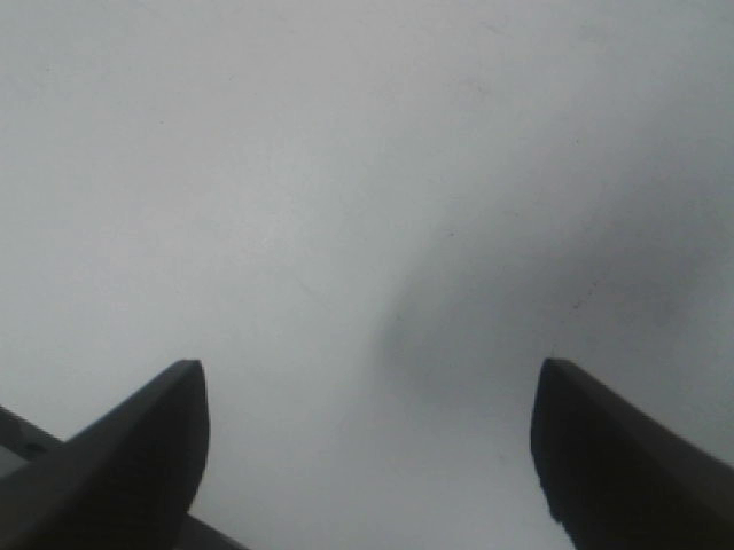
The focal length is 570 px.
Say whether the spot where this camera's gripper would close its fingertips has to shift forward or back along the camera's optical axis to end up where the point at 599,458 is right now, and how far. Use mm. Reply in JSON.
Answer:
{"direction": "back", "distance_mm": 29}

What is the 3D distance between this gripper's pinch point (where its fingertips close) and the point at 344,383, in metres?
0.133

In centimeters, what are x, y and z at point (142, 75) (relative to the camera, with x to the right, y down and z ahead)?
(-9.9, -7.8, 25.4)

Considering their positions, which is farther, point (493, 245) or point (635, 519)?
point (493, 245)

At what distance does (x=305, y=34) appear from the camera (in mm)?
247

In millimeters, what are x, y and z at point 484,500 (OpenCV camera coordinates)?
(50, 106, 247)

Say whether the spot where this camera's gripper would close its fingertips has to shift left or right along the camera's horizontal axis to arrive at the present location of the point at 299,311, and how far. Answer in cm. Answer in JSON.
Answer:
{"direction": "left", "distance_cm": 3.0}

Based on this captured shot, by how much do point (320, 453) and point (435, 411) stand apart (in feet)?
0.176

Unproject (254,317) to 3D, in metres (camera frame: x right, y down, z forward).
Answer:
(-0.050, 0.029, 0.253)

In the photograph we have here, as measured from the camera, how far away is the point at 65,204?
25.8 cm

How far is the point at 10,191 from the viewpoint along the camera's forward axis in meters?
0.260

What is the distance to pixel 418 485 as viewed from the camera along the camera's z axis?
249 mm

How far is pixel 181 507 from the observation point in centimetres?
10.7

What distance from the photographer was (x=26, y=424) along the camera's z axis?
26.6 cm

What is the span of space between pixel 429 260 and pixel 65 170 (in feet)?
0.547

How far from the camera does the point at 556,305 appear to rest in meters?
0.242

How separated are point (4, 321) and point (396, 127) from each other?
0.198 m

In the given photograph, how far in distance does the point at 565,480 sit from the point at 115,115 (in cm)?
23.5

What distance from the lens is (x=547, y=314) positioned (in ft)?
0.795

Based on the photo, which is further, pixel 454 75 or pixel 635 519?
pixel 454 75

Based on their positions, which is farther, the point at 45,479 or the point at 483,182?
the point at 483,182

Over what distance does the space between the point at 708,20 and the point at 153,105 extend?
235mm

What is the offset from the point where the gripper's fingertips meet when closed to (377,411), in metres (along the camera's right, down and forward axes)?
(0.005, 0.038, 0.129)

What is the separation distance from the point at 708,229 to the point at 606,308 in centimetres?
5.2

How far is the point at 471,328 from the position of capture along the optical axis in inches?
9.65
